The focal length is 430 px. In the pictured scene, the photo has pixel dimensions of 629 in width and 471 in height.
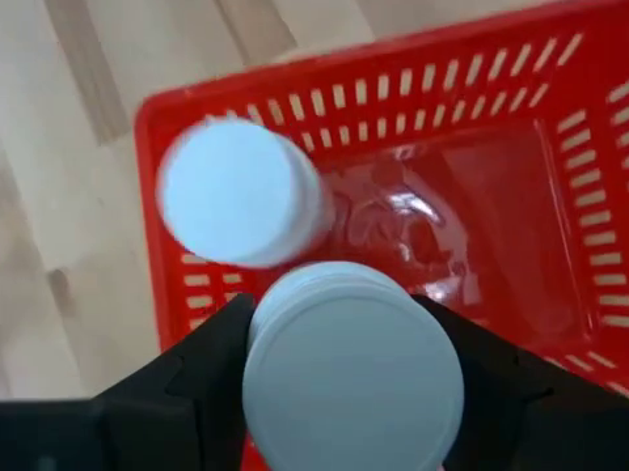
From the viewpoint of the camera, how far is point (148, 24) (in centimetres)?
19.3

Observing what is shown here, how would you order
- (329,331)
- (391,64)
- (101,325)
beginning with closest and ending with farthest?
(329,331) < (391,64) < (101,325)

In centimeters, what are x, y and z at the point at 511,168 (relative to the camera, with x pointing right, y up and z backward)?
(7.6, 2.6, -16.8)

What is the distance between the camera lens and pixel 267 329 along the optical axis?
7.3 cm

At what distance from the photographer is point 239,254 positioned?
0.325 ft

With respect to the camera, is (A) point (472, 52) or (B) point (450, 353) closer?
(B) point (450, 353)

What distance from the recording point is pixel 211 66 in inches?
7.39

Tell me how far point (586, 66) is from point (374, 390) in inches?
4.88

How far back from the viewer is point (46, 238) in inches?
7.42

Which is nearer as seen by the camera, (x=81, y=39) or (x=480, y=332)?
(x=480, y=332)

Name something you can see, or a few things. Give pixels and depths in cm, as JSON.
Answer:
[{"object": "white pill bottle", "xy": [349, 381], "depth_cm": 7.4}]

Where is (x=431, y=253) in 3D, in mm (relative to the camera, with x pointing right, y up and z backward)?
(45, -7, -168)

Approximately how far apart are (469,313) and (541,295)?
2.7 cm

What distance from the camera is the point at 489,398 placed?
6.9 centimetres

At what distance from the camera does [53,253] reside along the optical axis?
0.188 meters

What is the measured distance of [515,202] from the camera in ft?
0.547

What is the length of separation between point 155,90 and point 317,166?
8.4 cm

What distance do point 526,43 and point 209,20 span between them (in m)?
0.134
